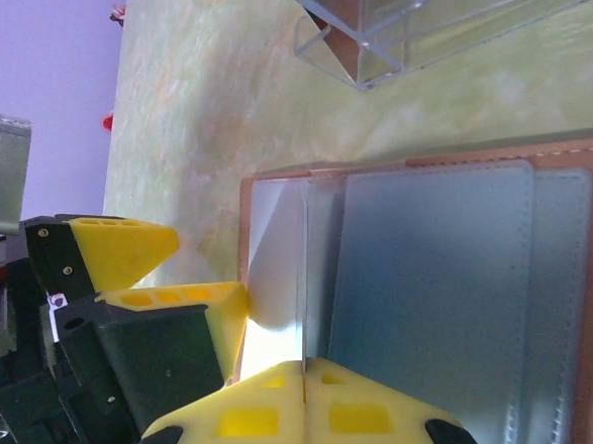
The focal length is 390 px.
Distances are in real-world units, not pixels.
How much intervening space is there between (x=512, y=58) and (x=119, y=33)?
0.69 m

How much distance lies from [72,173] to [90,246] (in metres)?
0.45

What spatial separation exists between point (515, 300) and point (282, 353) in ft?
0.30

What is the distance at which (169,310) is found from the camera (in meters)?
0.14

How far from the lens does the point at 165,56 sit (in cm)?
35.9

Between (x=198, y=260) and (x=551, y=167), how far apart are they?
0.20 m

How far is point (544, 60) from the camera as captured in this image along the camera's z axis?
0.09 meters

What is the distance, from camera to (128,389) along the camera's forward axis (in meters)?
0.13

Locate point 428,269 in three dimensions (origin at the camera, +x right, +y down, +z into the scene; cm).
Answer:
(3.5, 1.3, 10.3)

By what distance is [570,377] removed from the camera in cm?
7.6

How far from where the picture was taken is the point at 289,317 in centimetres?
15.0

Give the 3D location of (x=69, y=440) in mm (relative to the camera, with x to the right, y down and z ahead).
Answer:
(-78, 75, 132)

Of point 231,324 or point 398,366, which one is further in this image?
point 231,324

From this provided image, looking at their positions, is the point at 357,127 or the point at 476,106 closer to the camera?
the point at 476,106

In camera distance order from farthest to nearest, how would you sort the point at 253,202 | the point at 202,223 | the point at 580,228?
1. the point at 202,223
2. the point at 253,202
3. the point at 580,228

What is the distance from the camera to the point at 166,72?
13.81 inches

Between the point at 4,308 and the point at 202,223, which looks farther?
the point at 202,223

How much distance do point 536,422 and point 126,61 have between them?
0.58 m

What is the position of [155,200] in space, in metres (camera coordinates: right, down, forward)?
(-0.123, -0.019, 0.341)

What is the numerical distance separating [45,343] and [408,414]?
14.0cm

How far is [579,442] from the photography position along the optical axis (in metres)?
0.07

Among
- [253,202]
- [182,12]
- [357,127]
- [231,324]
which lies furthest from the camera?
[182,12]

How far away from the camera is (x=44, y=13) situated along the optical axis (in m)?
0.58
